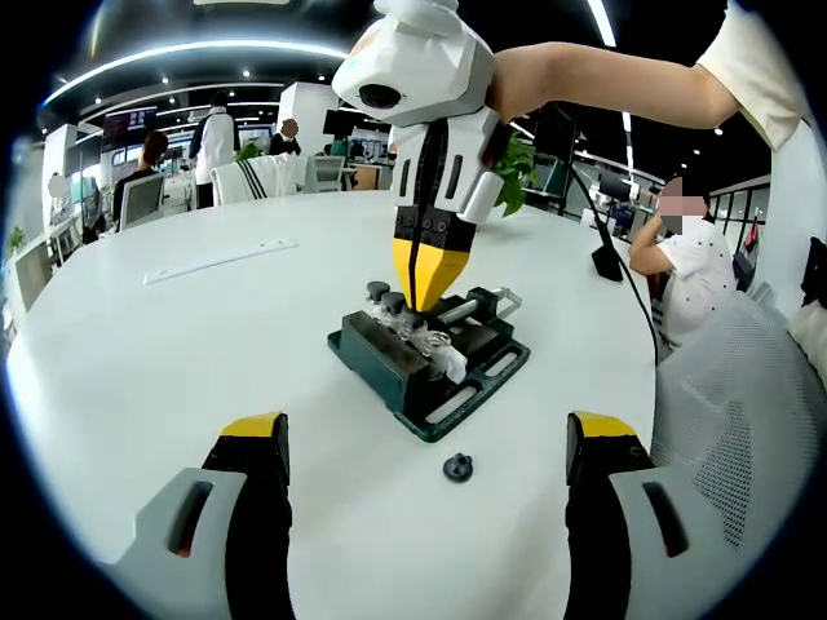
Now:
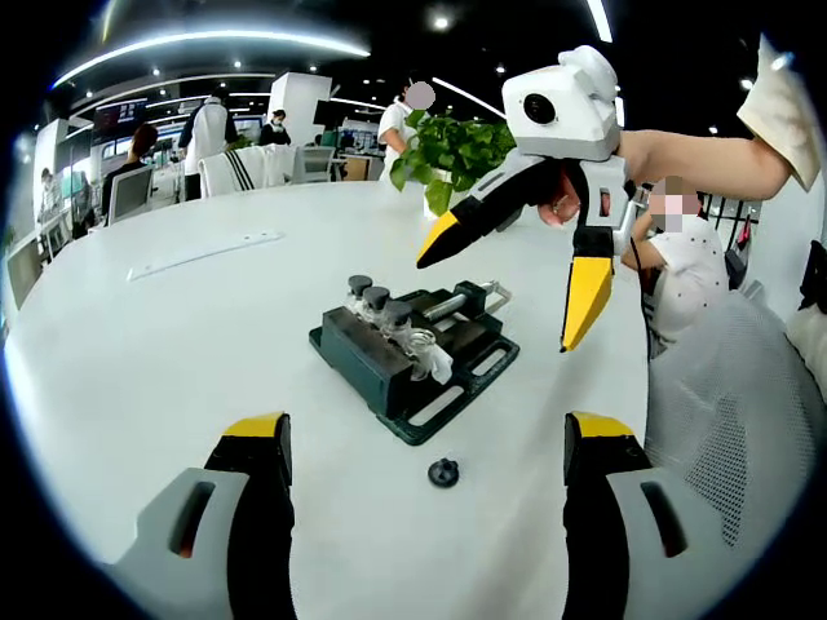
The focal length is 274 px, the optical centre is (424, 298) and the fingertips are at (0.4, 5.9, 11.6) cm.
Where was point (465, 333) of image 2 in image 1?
[479, 337]
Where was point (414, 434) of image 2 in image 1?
[429, 431]
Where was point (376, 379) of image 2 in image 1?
[394, 378]
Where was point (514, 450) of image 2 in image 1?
[526, 447]
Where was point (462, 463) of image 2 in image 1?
[476, 459]
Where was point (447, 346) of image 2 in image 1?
[462, 348]
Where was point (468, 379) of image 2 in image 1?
[481, 379]
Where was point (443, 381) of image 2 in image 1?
[458, 381]
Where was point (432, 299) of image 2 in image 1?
[445, 304]
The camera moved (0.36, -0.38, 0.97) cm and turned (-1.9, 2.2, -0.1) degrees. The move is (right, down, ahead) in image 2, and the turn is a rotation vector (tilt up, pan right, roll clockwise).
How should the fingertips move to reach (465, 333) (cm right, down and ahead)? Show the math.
Same point in image 1: (479, 337)
Lens distortion: small
With the camera's turn undone = (479, 337) rotated by (1.9, -2.2, 0.1) degrees = (468, 328)
Parallax in y = 328 - 333 = -5 px, too small to triangulate
Depth by eye ≈ 23.3 cm
Right of the camera = (x - centre x) × depth / focal length = (465 - 424) × 23.3 / 274 = 3.5 cm
Down from the camera = (y - centre y) × depth / focal length = (333 - 298) × 23.3 / 274 = 3.0 cm
Offset = (right, down, depth) - fingertips = (3.5, 3.0, 23.3) - (0.4, 5.9, 11.6) = (3.1, -2.9, 11.7) cm
Between the fingers? no
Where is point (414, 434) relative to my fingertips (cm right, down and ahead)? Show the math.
Same point in image 1: (429, 431)
Lens distortion: small
With the camera's turn undone = (429, 431) rotated by (1.9, -2.2, 0.1) degrees = (418, 420)
Parallax in y = 420 - 434 = -14 px
Pixels from centre = 420 - 298 = 122 px
Depth = (focal length × move down - pixels from centre × move ahead) / parallax = (274 × (-0.38) - 122 × 0.97) / (-14) = (-104.12 - 118.34) / (-14) = -222.46 / (-14) = 15.9 cm
Right of the camera ≈ -0.6 cm
Down from the camera ≈ 8.6 cm
Offset = (right, down, depth) - fingertips = (-0.6, 8.6, 15.9) - (0.4, 5.9, 11.6) = (-1.0, 2.7, 4.3) cm
Between the fingers? no
